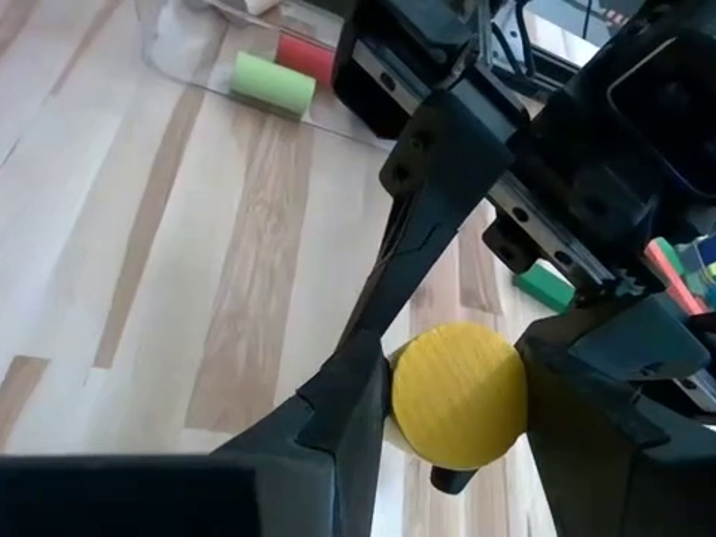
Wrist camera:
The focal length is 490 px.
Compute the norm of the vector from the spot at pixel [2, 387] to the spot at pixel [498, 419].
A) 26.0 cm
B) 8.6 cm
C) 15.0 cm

A

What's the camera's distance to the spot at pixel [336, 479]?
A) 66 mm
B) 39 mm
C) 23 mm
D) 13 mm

A

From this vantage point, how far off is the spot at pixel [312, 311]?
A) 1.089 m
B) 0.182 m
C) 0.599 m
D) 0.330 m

D

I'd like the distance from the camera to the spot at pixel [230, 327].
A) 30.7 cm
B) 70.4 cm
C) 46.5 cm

A

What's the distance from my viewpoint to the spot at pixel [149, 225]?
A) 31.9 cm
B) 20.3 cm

A

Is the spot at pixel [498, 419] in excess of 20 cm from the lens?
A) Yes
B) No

B

